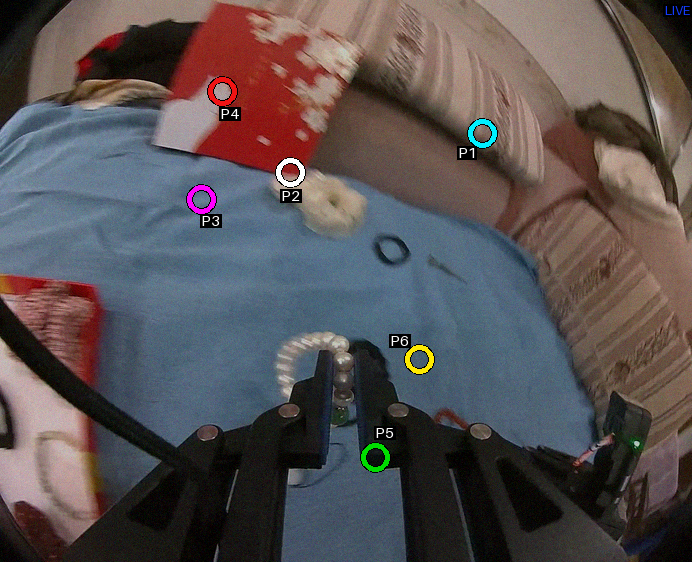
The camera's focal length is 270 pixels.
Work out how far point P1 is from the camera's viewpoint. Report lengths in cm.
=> 40.7 centimetres
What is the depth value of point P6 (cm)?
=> 26.4 centimetres
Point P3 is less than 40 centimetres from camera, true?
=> Yes
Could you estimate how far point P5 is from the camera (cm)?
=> 6.2 centimetres
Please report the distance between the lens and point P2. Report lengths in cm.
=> 35.2 centimetres
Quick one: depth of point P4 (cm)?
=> 25.1 centimetres
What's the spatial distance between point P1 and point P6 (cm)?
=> 45.1 centimetres
